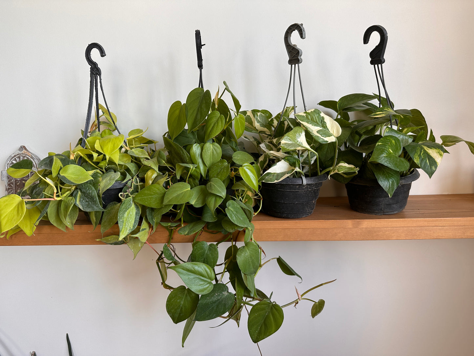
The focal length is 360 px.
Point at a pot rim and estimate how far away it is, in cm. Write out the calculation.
Position in the image: (376, 184)
Endpoints: (346, 184), (418, 177)
Size in the image = sqrt((418 - 346)^2 + (184 - 177)^2) = 72 px
Actual size ≈ 16.6 cm
Distance = focal length * actual size / size in the image = 360 * 16.6 / 72 = 83.0 cm
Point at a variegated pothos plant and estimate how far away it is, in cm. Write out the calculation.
Position in the image: (296, 144)
Endpoints: (244, 134), (357, 168)
Size in the image = sqrt((357 - 244)^2 + (168 - 134)^2) = 118 px
Actual size ≈ 26.2 cm
Distance = focal length * actual size / size in the image = 360 * 26.2 / 118 = 79.9 cm
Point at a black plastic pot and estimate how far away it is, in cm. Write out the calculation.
Position in the image: (378, 196)
Endpoints: (349, 199), (409, 192)
Size in the image = sqrt((409 - 349)^2 + (199 - 192)^2) = 60 px
Actual size ≈ 14.0 cm
Distance = focal length * actual size / size in the image = 360 * 14.0 / 60 = 84.0 cm
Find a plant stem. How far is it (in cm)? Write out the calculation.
Position in the image: (307, 292)
Endpoints: (281, 307), (335, 279)
Size in the image = sqrt((335 - 281)^2 + (307 - 279)^2) = 61 px
Actual size ≈ 13.8 cm
Distance = focal length * actual size / size in the image = 360 * 13.8 / 61 = 81.4 cm
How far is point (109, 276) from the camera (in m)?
1.15
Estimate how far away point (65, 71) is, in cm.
103.1
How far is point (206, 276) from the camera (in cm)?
73.6
